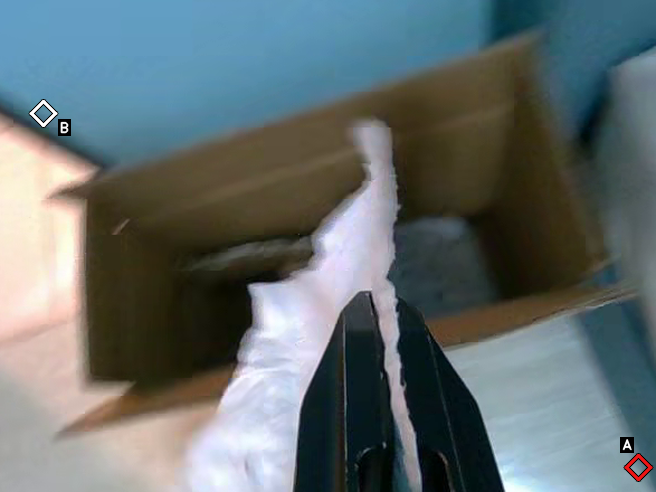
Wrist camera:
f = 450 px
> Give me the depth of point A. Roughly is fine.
55cm
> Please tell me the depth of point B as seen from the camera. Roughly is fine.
38cm
